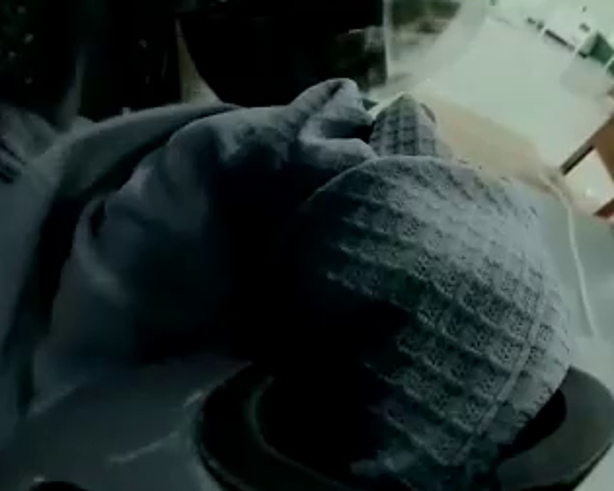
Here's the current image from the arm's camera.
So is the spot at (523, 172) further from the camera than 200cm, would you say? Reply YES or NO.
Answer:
NO
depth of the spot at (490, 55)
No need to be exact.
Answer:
~176cm
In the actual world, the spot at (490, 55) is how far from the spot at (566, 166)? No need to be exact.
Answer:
~154cm
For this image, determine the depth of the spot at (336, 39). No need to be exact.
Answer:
~16cm
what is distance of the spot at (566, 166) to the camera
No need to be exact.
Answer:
~92cm
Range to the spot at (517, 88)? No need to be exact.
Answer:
~155cm
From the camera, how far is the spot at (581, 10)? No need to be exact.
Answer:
~256cm
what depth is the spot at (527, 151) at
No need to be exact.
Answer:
~106cm
